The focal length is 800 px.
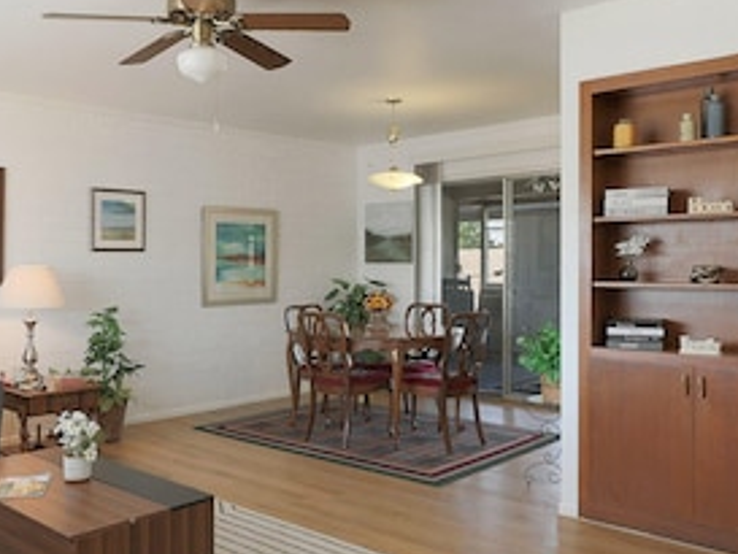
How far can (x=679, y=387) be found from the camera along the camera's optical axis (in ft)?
12.2

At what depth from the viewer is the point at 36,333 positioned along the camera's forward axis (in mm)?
5657

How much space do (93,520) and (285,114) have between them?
4.23m

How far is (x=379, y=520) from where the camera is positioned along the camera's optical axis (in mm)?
4016

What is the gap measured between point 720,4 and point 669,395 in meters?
1.77

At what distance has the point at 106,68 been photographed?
4871mm

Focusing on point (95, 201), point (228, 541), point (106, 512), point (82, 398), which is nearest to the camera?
point (106, 512)

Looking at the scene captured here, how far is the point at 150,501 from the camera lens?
3059mm

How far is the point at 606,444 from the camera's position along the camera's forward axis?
3.93m

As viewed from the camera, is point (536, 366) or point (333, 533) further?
point (536, 366)

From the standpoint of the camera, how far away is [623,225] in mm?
4163

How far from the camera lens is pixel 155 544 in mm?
2904

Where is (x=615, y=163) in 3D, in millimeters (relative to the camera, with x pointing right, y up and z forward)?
(1249, 584, 4142)

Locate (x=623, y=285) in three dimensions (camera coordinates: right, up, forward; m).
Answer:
(1.20, -0.04, 3.88)

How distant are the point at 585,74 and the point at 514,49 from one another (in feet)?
2.60

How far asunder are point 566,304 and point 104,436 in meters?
3.39

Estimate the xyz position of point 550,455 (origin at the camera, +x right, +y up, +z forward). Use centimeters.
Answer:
(119, -119, 542)

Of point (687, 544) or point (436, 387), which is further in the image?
point (436, 387)

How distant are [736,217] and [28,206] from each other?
4552 millimetres

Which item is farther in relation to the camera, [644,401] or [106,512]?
[644,401]

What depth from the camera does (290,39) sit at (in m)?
4.31

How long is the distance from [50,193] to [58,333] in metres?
1.04

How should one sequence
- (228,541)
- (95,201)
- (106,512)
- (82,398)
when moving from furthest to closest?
(95,201)
(82,398)
(228,541)
(106,512)
